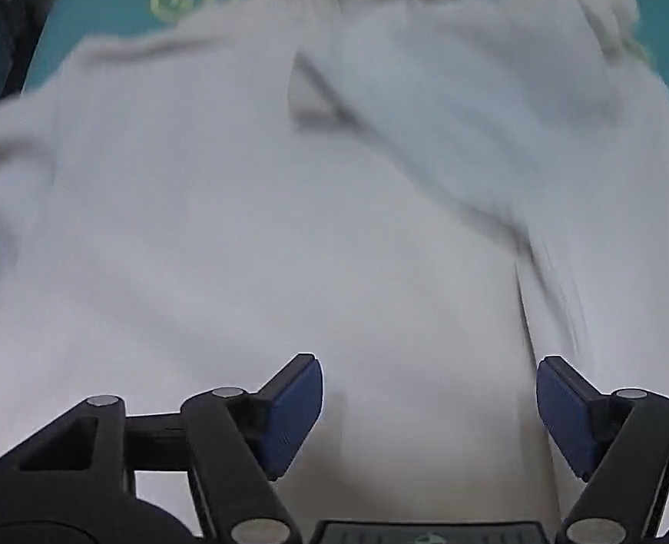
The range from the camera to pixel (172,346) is 9.1 in.
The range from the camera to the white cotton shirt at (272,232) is 9.9 in.
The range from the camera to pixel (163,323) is 9.3 in.
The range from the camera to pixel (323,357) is 8.7 in.
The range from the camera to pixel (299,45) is 12.8 in.
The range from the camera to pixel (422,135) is 10.8 in.
